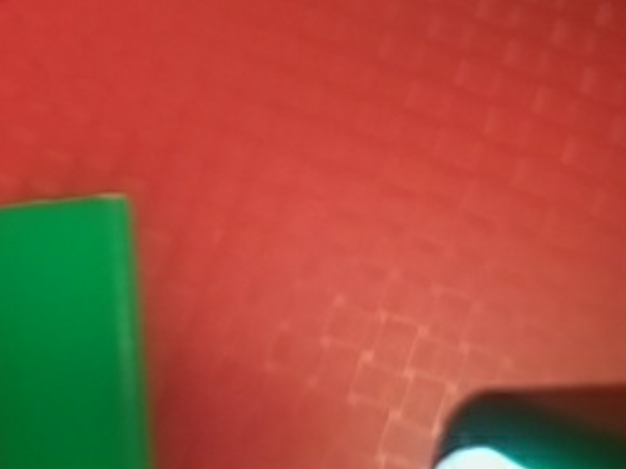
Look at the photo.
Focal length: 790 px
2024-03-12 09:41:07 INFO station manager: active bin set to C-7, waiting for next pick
Q: What's the distance to the spot at (409,140) from the camera position?
A: 16.3 centimetres
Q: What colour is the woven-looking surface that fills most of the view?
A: The surface is red.
Q: What distance separates the spot at (55,413) from the camera?
A: 12.6 centimetres
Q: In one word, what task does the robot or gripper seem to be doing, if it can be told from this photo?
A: Unclear
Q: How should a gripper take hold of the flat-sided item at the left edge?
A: Gently, by its flat sides
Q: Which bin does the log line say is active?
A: Bin C-7
Q: is the spot at (359,283) closer than 20 centimetres to the camera
A: yes
Q: Estimate depth: the green block at (60,377).
A: 12.8 centimetres
